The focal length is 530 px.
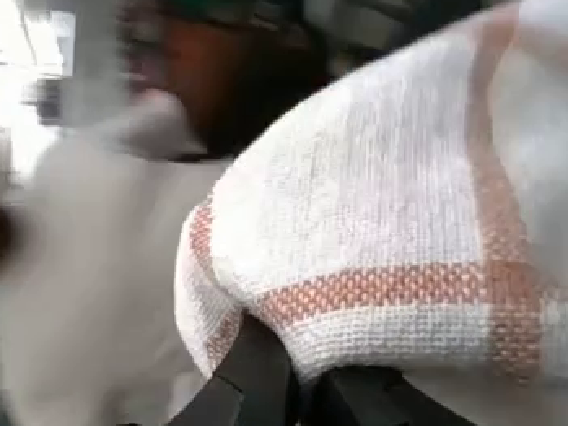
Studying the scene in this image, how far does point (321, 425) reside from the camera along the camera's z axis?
7.9cm

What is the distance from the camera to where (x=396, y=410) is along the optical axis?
6.5 centimetres

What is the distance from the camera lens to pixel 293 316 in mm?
87

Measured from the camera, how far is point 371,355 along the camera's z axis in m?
0.082

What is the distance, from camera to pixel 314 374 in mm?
81

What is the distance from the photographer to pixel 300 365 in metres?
0.084

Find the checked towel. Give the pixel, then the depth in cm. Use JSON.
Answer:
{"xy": [272, 312], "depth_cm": 8.9}

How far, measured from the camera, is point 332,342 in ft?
0.269
